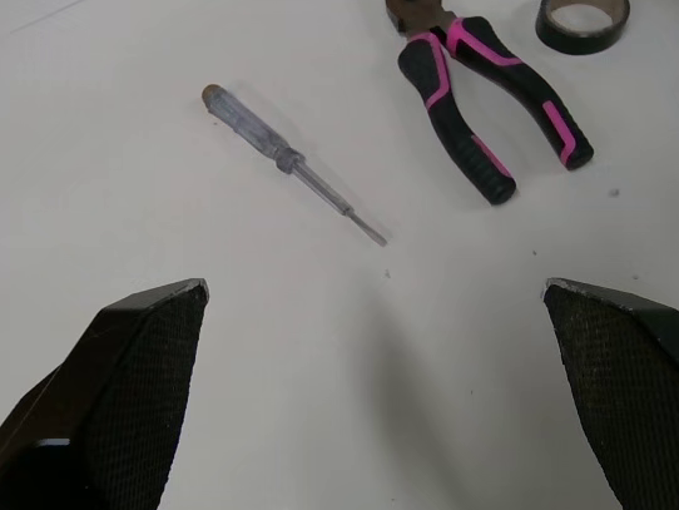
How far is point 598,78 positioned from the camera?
23.8 cm

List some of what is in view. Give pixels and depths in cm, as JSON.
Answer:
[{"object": "screwdriver", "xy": [293, 164], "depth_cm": 24.1}]

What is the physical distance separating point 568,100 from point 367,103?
0.10 metres

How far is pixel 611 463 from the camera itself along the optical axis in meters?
0.08

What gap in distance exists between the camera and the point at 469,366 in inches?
7.60

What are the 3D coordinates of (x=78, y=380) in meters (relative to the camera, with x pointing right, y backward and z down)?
(-0.033, -0.061, 0.016)

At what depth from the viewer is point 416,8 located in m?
0.26

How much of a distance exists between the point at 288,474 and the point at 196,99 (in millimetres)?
200

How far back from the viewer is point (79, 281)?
0.774 feet

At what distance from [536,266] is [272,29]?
0.20m

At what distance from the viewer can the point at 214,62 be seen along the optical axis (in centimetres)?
28.2

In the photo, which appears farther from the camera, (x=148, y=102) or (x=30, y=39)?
(x=30, y=39)

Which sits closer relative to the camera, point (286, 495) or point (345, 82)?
point (286, 495)

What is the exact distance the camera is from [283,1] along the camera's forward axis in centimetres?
29.5

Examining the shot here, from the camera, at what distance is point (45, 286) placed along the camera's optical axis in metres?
0.24

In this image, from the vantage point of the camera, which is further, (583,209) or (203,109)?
(203,109)

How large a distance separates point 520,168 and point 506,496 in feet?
0.45

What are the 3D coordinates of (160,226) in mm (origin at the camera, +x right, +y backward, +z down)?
(-88, -241, -14)
